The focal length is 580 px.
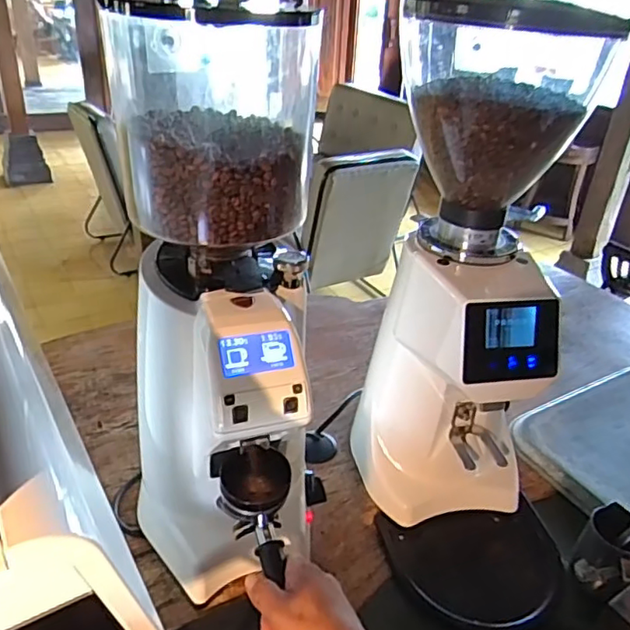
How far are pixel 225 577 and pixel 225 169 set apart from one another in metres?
0.428

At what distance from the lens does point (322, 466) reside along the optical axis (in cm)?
83.2

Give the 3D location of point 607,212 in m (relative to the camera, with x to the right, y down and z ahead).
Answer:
(1.314, -0.459, 2.565)

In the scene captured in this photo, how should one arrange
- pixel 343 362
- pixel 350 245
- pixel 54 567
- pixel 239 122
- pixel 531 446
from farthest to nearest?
pixel 350 245 > pixel 343 362 > pixel 531 446 > pixel 239 122 > pixel 54 567

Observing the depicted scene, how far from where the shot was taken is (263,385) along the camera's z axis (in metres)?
0.488

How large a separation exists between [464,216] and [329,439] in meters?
0.400

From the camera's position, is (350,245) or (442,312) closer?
(442,312)

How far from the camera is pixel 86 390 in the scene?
3.052 ft

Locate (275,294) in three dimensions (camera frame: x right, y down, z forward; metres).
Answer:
(-0.038, -0.020, 0.565)

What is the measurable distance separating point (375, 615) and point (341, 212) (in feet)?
6.016

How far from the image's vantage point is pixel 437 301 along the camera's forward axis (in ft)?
2.032

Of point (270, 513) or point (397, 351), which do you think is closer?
point (270, 513)

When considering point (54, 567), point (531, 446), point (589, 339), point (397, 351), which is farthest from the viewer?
point (589, 339)

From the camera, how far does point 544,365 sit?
0.604 meters

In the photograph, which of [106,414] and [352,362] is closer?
[106,414]

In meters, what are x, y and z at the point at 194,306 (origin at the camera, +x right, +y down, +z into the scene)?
(-0.111, -0.008, 0.541)

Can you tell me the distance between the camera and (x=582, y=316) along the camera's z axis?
122.0 centimetres

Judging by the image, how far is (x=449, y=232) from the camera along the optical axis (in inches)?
26.31

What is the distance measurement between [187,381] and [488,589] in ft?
1.465

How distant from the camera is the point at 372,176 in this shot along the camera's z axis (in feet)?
7.563

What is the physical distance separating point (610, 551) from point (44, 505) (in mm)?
634

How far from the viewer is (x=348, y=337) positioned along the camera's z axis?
1.097 metres

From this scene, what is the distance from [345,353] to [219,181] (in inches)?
24.66
